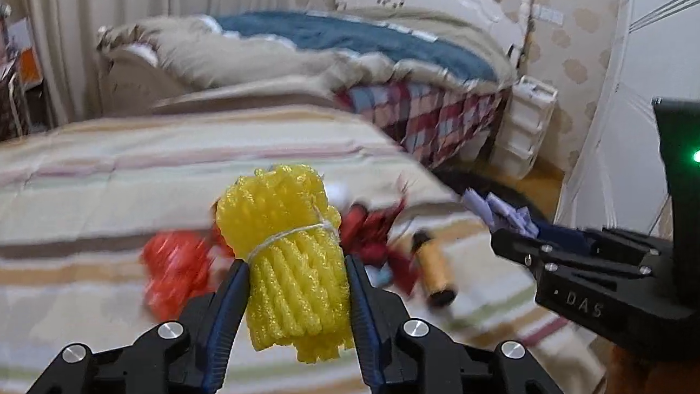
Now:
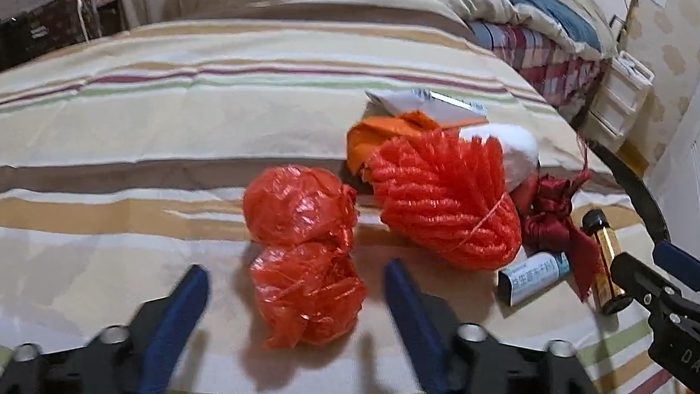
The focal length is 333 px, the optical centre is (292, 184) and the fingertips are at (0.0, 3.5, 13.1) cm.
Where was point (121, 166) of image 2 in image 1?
[66, 239]
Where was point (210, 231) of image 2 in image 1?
[129, 279]
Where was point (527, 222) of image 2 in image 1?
[352, 249]
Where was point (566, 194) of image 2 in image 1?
[385, 224]
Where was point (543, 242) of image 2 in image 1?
[364, 261]
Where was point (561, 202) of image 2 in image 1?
[379, 230]
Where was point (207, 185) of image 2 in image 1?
[125, 250]
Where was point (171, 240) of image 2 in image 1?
[105, 287]
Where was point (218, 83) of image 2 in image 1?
[128, 177]
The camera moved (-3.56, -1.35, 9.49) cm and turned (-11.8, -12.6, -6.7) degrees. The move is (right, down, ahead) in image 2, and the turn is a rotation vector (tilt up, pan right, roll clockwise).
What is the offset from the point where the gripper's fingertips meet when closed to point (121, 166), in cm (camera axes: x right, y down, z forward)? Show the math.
Same point in image 1: (66, 239)
Lens distortion: too large to triangulate
Depth ~ 19.8 cm
Right of the camera ~ -11.2 cm
Down from the camera ~ -1.2 cm
From the fingertips = (right, down, depth) - fingertips = (-11.2, -1.2, 19.8) - (0.0, 3.5, 13.1) = (-11.2, -4.7, 6.7) cm
If I closed now, would that point be between the fingertips? no
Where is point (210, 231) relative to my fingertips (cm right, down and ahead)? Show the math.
Same point in image 1: (129, 279)
Lens distortion: too large to triangulate
Depth ~ 16.5 cm
Right of the camera ~ -4.2 cm
Down from the camera ~ 2.4 cm
From the fingertips = (right, down, depth) - fingertips = (-4.2, 2.4, 16.5) - (0.0, 3.5, 13.1) = (-4.2, -1.1, 3.4) cm
If I closed now, would that point be between the fingertips? no
